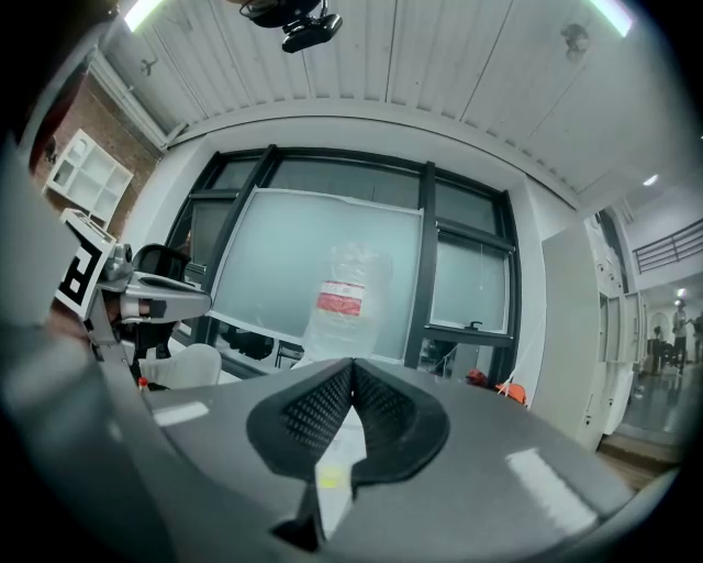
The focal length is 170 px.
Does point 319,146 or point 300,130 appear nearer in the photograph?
point 300,130

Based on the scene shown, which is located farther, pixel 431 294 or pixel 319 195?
pixel 319 195

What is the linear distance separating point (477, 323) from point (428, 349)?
17.65 inches

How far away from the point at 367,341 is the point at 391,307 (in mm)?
682

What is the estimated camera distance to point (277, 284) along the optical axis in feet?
3.967

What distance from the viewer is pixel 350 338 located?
50.9 cm

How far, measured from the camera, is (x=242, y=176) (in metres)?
1.520

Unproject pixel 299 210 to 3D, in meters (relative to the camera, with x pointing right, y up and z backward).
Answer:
(-0.473, 0.576, -1.338)

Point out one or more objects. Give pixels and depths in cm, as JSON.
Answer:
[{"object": "bottle", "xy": [344, 299], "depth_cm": 52.2}]

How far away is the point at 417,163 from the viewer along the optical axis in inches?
54.91

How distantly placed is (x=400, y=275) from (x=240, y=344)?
1.446 metres

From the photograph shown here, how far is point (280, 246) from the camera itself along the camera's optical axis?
126.9cm

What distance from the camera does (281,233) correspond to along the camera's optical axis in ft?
4.241

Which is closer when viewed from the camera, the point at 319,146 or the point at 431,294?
the point at 431,294

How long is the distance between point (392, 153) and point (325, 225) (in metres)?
1.008

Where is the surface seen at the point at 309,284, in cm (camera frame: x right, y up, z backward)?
(-33.4, -5.4, -121.0)

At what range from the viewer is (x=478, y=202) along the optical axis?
4.733 feet

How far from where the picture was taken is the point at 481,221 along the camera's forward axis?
1.397 meters
